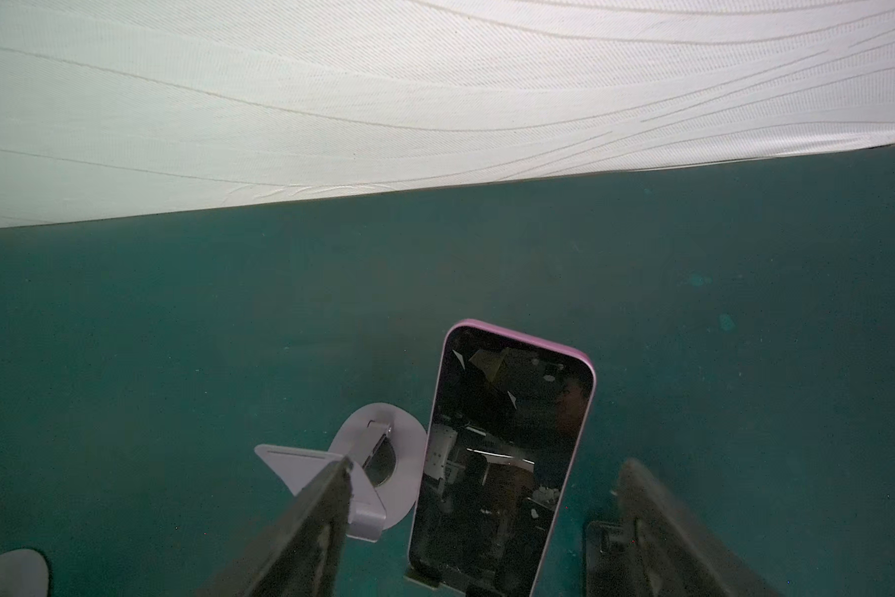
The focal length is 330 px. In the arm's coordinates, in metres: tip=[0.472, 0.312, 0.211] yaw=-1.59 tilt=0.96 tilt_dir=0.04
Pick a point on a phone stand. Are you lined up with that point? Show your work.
Phone stand: pixel (383, 438)
Going straight down, the gripper lands at: (495, 478)
Error right in the image ≈ -0.091 m
Error up in the image ≈ 0.026 m
Image right, in the arm's axes = (cos(yaw), sin(yaw)) = (cos(-1.59), sin(-1.59)) = (-0.019, -1.000)
Image up, in the arm's axes = (-sin(yaw), cos(yaw)) = (1.000, -0.019)
Move = error right × image right + error up × image up = -0.091 × (-0.019, -1.000) + 0.026 × (1.000, -0.019) = (0.028, 0.091) m
New position = tip + move = (0.472, 0.312) + (0.028, 0.091) = (0.500, 0.403) m
Length of the move = √(0.028² + 0.091²) = 0.095 m
Lined up (within 0.02 m)? 0.095 ≥ 0.02, so no
